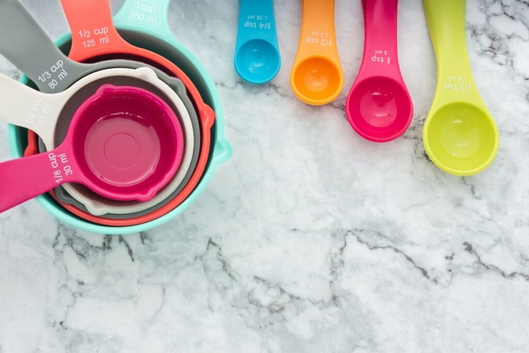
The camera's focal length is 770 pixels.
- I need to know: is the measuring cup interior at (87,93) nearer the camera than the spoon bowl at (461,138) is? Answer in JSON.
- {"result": true}
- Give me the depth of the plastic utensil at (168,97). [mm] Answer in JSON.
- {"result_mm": 352}
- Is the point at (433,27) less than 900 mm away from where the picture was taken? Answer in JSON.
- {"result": true}
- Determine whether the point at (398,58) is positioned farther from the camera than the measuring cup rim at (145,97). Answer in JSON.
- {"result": true}
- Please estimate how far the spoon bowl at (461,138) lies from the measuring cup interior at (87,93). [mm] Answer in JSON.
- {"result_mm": 193}
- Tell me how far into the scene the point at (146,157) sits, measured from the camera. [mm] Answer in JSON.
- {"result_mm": 370}
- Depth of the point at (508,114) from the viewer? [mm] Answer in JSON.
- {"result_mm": 413}
